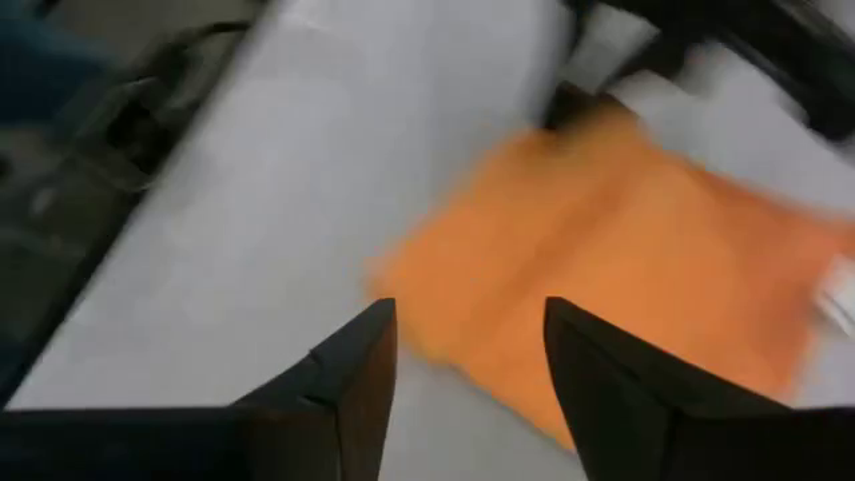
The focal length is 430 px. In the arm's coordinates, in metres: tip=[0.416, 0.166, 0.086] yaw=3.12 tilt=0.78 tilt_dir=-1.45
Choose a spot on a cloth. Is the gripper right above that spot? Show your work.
Cloth: at (585, 219)
Spot straight below the gripper: (481, 364)
Error right in the picture ≈ 0.055 m
Error up in the picture ≈ 0.068 m
Picture right, in the arm's axes = (cos(yaw), sin(yaw)) = (cos(3.12), sin(3.12)) = (-1.000, 0.022)
Picture up, in the arm's axes = (-sin(yaw), cos(yaw)) = (-0.022, -1.000)
Move = error right × picture right + error up × picture up = 0.055 × (-1.000, 0.022) + 0.068 × (-0.022, -1.000) = (-0.056, -0.067) m
Target = tip + move = (0.416, 0.166) + (-0.056, -0.067) = (0.360, 0.099) m
Length of the move = √((-0.056)² + (-0.067)²) = 0.087 m
Lined up (within 0.02 m)? 0.087 ≥ 0.02, so no
